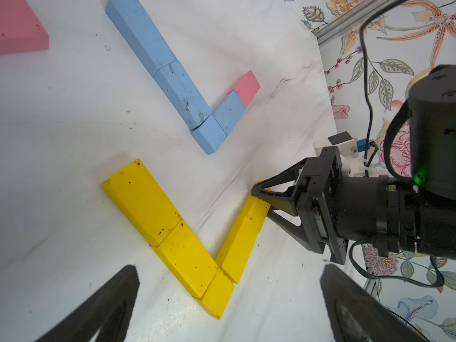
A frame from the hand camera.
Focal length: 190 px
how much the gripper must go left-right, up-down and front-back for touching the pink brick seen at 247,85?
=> Right by 0.023 metres; up by 0.062 metres; forward by 0.231 metres
